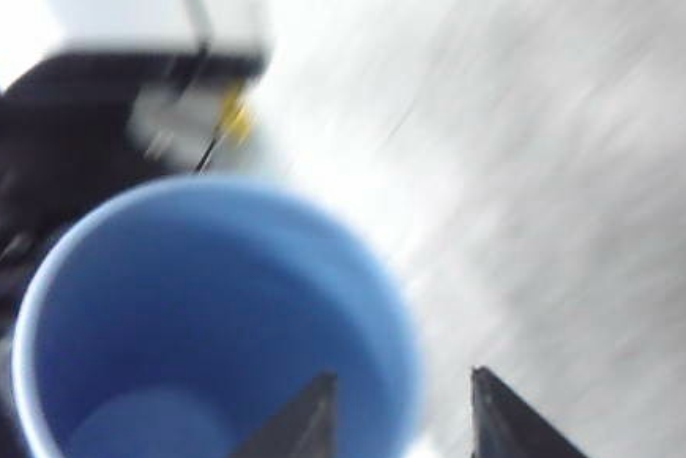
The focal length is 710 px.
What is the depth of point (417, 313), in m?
0.374
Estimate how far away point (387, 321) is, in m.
0.146
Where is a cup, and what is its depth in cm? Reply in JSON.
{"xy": [190, 305], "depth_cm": 16.2}
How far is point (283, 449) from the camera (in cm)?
9.4
